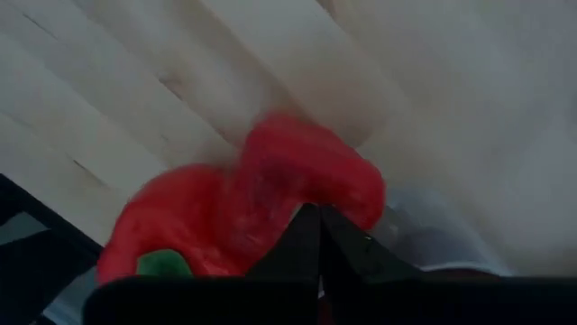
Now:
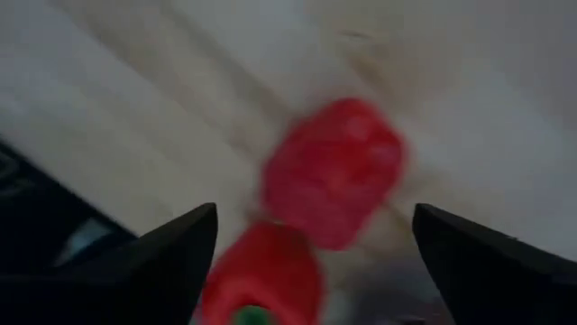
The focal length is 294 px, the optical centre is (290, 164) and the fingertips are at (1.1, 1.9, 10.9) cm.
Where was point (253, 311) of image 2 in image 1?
[164, 256]
